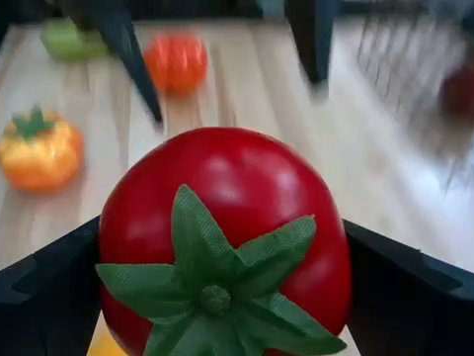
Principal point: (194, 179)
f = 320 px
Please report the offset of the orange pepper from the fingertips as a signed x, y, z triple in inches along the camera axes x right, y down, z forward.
(-5.8, -1.6, 7.0)
